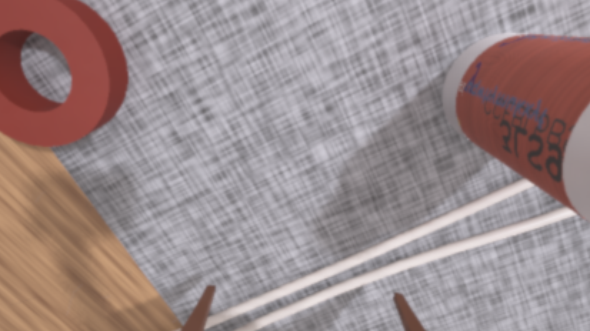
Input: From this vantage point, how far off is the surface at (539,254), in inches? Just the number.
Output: 8.0
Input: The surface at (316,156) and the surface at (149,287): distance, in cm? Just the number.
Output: 11.8
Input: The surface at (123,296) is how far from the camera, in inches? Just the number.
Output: 8.3
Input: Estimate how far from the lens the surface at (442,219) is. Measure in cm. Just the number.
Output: 18.9
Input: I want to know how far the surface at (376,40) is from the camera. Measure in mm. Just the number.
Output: 163
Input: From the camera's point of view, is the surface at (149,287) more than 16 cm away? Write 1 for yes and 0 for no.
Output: 1
